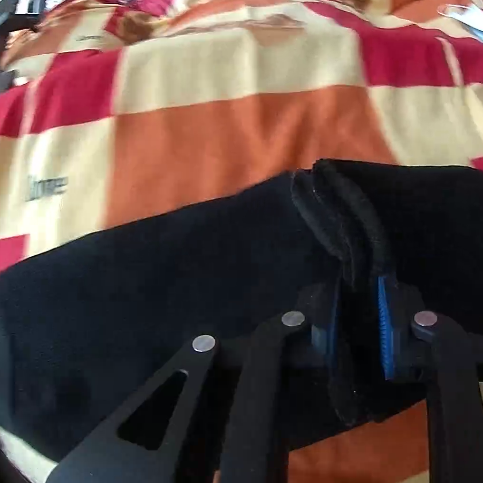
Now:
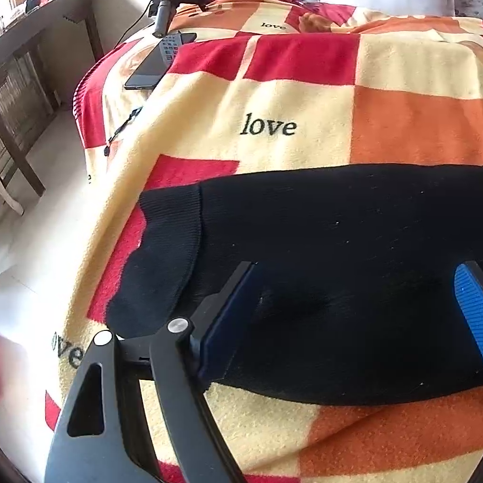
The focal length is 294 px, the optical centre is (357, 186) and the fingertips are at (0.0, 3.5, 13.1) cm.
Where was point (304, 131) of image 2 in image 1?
[73, 185]
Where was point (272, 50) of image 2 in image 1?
[49, 91]
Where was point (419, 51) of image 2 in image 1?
[185, 51]
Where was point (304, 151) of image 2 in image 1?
[72, 211]
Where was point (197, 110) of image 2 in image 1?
out of view
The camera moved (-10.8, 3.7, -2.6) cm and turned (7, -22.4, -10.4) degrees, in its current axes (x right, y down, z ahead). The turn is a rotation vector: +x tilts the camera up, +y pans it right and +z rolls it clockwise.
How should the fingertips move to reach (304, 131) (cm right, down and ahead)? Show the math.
In image 1: (73, 185)
Lens distortion: too large to triangulate
Depth by eye ≈ 25.7 cm
Right of the camera ≈ -4.8 cm
Down from the camera ≈ -4.9 cm
From the fingertips = (right, down, depth) - fingertips = (-4.8, -4.9, 25.7) - (0.0, 3.5, 13.1) = (-4.8, -8.4, 12.6) cm
Between the fingers? no
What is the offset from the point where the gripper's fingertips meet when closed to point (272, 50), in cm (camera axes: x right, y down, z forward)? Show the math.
In image 1: (49, 91)
Lens distortion: too large to triangulate
Depth by eye ≈ 28.9 cm
Right of the camera ≈ -9.4 cm
Down from the camera ≈ -15.0 cm
From the fingertips = (right, down, depth) - fingertips = (-9.4, -15.0, 28.9) - (0.0, 3.5, 13.1) = (-9.4, -18.5, 15.8) cm
Between the fingers? no
